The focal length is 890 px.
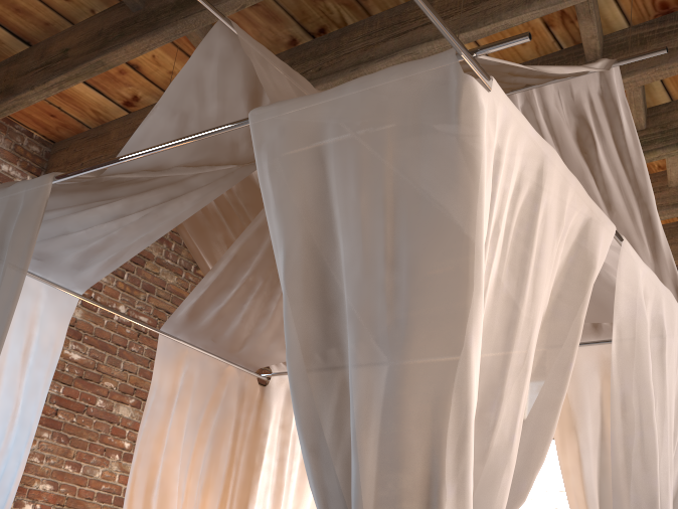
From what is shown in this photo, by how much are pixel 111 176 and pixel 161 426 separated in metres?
1.40

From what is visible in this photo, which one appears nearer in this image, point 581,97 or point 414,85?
point 414,85

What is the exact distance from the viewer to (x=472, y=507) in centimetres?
166

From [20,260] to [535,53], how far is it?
2.50 meters

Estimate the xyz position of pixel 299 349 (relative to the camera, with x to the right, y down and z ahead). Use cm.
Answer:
(-9, 21, 199)

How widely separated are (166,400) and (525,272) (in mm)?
2414

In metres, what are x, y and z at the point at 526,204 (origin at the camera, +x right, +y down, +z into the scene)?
(0.45, -0.12, 2.14)

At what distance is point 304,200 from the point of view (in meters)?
2.15

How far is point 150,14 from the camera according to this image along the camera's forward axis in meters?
4.05

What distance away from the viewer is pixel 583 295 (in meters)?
2.28

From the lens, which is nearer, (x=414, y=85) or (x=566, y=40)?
(x=414, y=85)

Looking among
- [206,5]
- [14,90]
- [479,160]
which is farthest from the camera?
[14,90]

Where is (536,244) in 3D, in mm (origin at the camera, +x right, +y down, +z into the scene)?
(470, -25, 2108)

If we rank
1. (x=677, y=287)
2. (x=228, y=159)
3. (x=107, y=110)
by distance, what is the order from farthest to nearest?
(x=107, y=110) > (x=228, y=159) > (x=677, y=287)

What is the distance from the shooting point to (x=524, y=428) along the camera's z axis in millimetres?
2055

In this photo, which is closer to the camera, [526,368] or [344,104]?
[526,368]

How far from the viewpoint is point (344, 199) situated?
6.78 ft

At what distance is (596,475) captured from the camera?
3.16 meters

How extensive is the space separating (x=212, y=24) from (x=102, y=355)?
2.12 metres

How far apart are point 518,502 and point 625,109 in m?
1.50

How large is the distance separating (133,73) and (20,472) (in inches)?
83.3

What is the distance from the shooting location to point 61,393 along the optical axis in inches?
202

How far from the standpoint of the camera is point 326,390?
1.95 m
